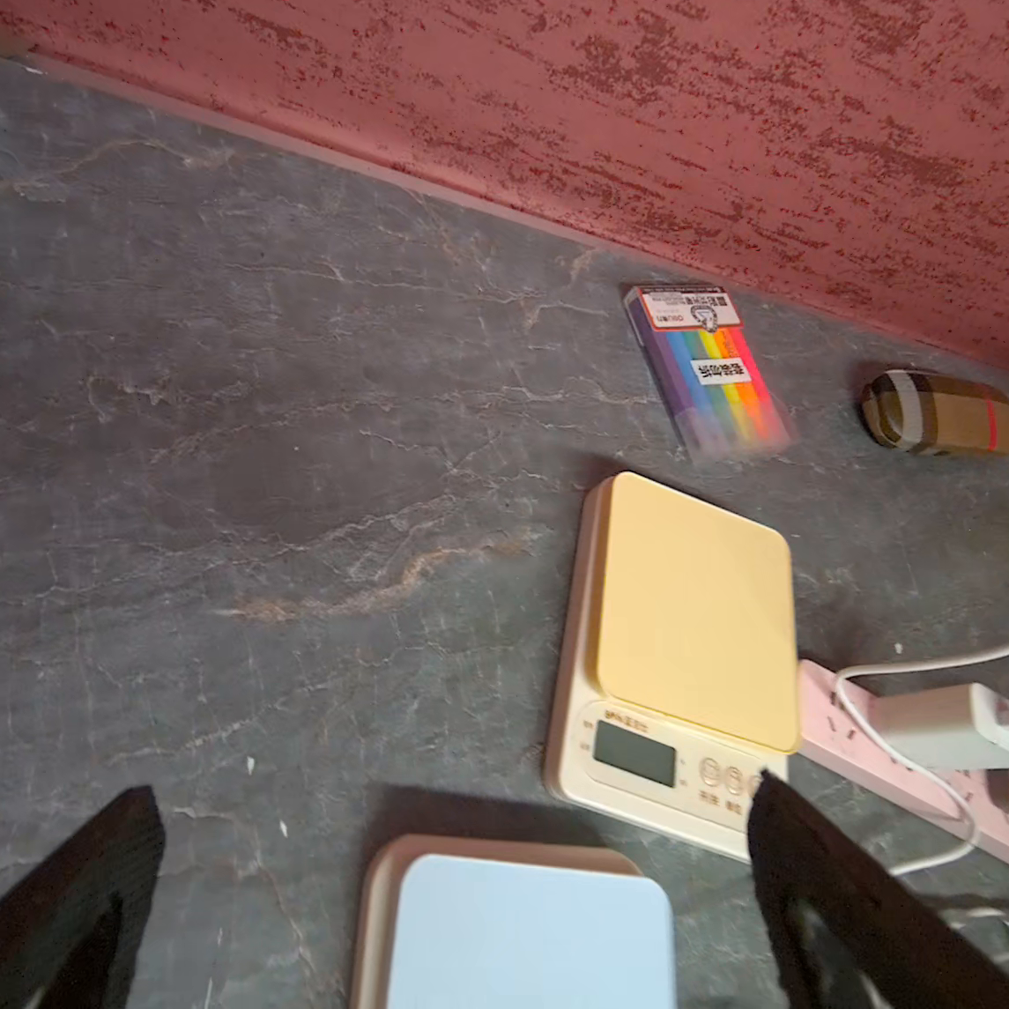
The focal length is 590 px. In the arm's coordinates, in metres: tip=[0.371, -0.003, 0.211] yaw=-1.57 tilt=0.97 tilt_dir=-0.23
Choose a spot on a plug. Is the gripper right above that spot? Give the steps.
Plug: at (948, 731)
Going straight down, the gripper lands at: (314, 803)
Gap right in the picture ≈ 0.312 m
Gap up in the picture ≈ 0.028 m
Picture right, in the arm's axes = (cos(yaw), sin(yaw)) = (cos(-1.57), sin(-1.57)) = (0.001, -1.000)
Picture up, in the arm's axes = (-sin(yaw), cos(yaw)) = (1.000, 0.001)
Move = gap right × picture right + gap up × picture up = 0.312 × (0.001, -1.000) + 0.028 × (1.000, 0.001) = (0.028, -0.312) m
Target = tip + move = (0.371, -0.003) + (0.028, -0.312) = (0.399, -0.315) m
Length of the move = √(0.028² + (-0.312)²) = 0.313 m
Lined up (within 0.02 m)? 0.313 ≥ 0.02, so no
